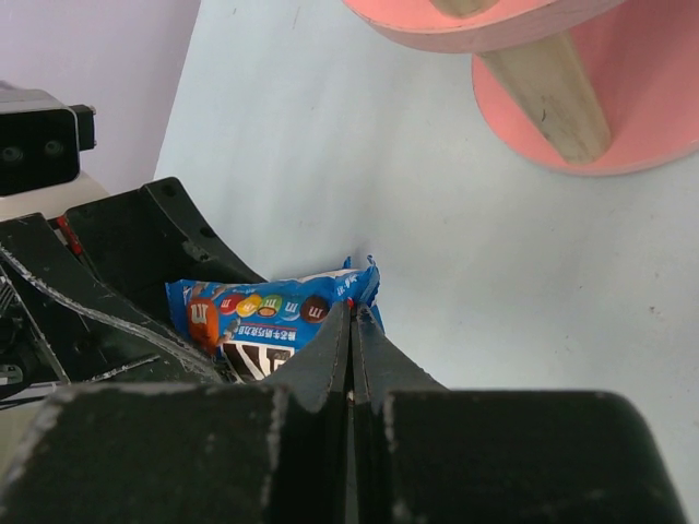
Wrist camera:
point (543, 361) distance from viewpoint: 0.285 metres.
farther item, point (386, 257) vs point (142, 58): Point (142, 58).
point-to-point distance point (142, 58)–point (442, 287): 0.605 metres.
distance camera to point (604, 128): 0.229 metres.
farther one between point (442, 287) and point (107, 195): Point (442, 287).
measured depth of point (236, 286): 0.185 metres.
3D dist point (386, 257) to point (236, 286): 0.206 metres.
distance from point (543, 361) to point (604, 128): 0.150 metres.
